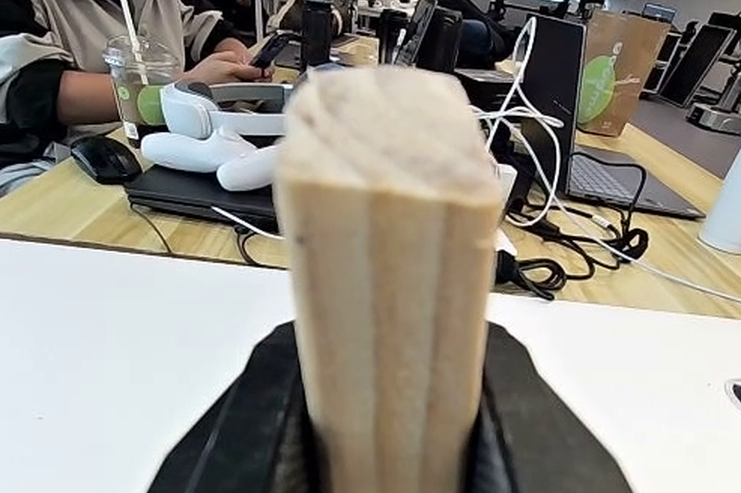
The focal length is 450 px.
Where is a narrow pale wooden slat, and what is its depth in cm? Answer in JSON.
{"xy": [388, 220], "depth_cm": 5.2}
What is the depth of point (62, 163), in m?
0.58
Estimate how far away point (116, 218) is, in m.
0.49
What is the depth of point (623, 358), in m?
0.41
